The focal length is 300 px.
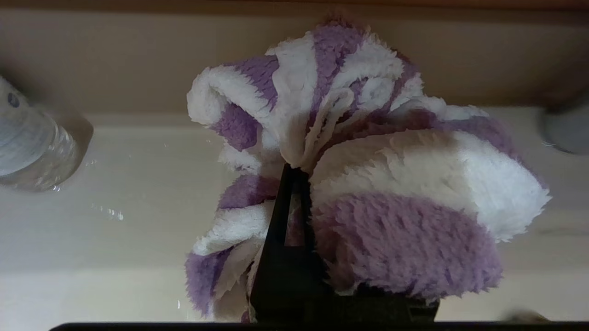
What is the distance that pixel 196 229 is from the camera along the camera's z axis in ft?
0.906

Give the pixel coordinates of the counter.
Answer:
[115, 207]

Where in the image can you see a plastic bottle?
[32,142]

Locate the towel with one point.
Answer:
(368, 183)
